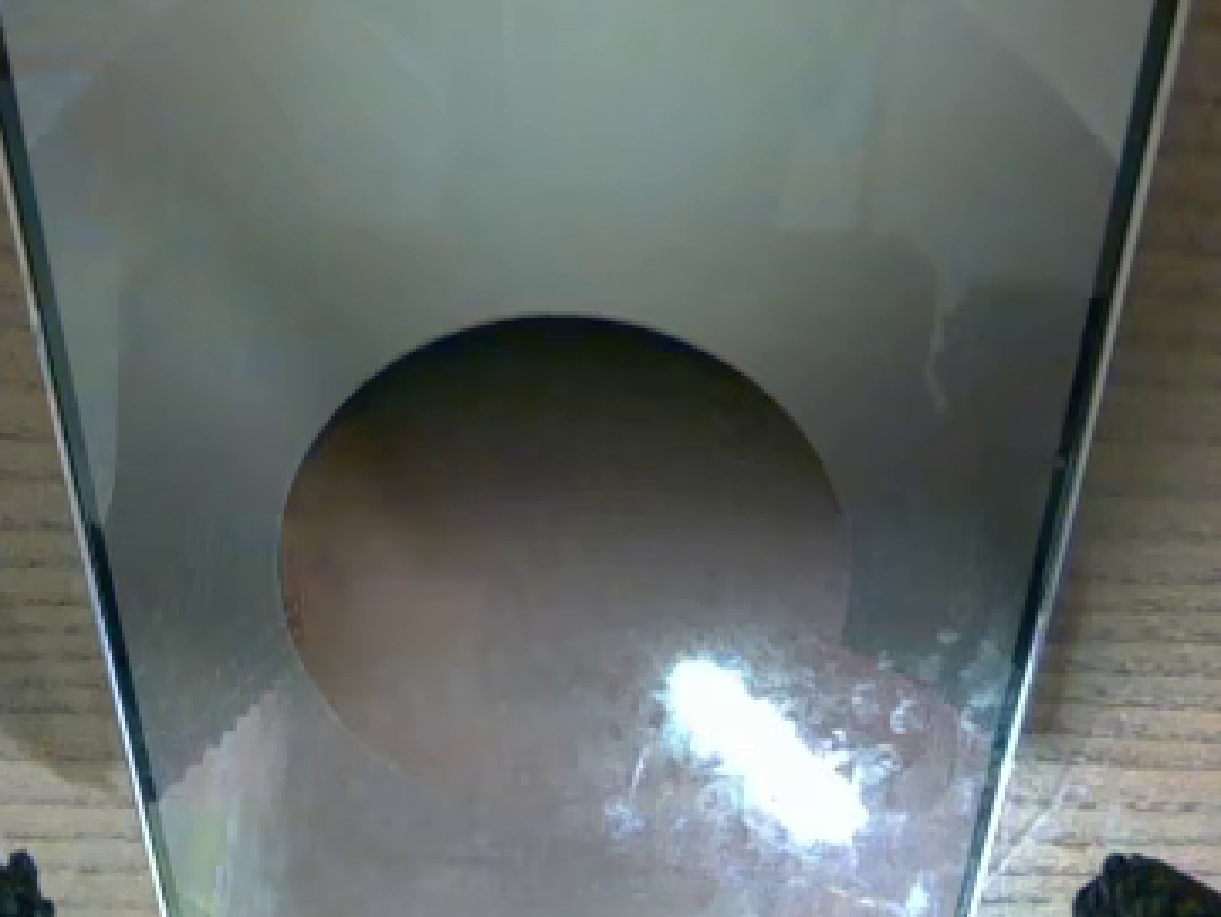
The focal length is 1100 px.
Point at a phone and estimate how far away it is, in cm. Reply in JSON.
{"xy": [576, 235], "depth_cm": 8.0}
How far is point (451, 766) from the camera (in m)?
0.099
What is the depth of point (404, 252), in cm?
8.2
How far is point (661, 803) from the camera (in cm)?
10.0
